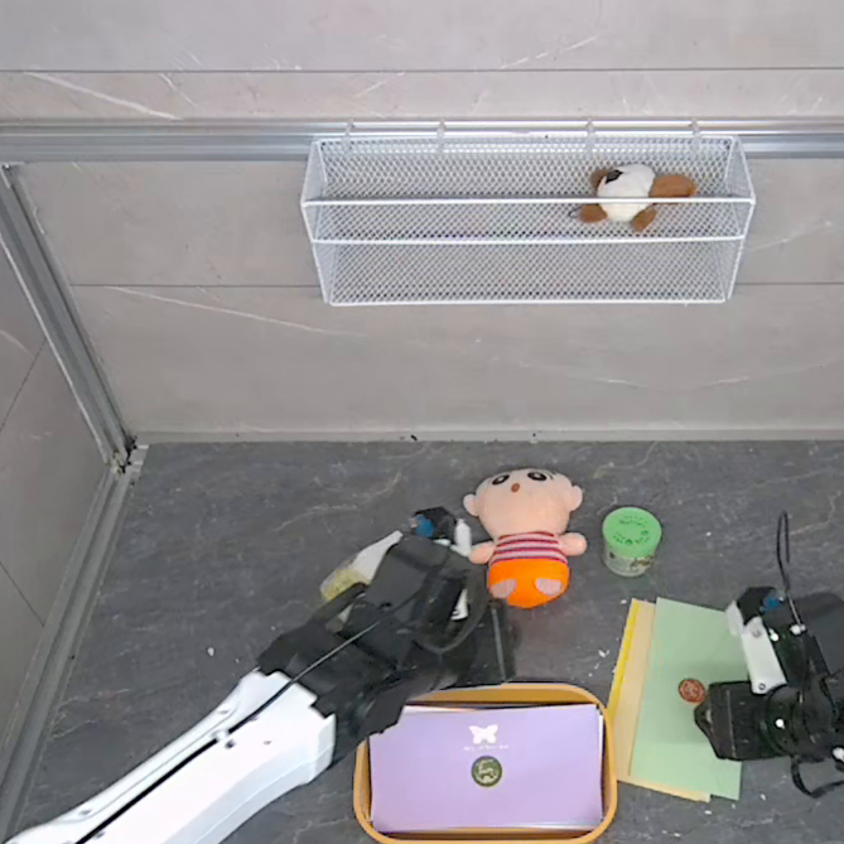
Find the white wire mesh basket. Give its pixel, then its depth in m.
(591, 218), 0.900 m
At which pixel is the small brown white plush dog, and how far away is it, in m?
(630, 194), 0.883 m
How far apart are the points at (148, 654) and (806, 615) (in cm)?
71.6
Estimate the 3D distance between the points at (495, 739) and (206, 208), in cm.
65.0
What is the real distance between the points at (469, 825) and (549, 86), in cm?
72.5
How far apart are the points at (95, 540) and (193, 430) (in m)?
0.195
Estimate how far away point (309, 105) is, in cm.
91.6
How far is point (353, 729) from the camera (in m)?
0.576
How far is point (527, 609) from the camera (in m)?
1.050
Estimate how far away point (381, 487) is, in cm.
118.1
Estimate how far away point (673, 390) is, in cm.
121.1
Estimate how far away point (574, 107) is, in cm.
92.4
